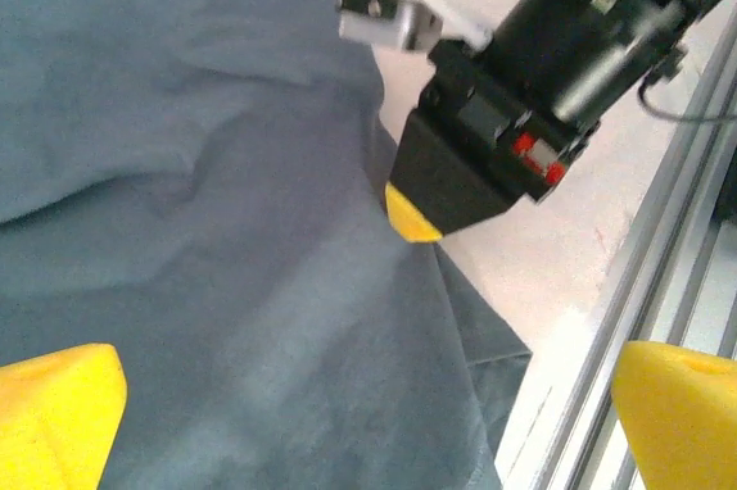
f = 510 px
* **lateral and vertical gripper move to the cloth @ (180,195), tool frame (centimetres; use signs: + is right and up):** [-11, -6]
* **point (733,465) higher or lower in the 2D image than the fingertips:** lower
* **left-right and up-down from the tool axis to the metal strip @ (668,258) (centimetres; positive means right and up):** [+19, -11]
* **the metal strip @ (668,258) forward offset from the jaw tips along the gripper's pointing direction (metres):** 0.19
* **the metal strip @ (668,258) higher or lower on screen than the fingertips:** higher
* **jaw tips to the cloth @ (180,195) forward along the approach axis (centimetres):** 19
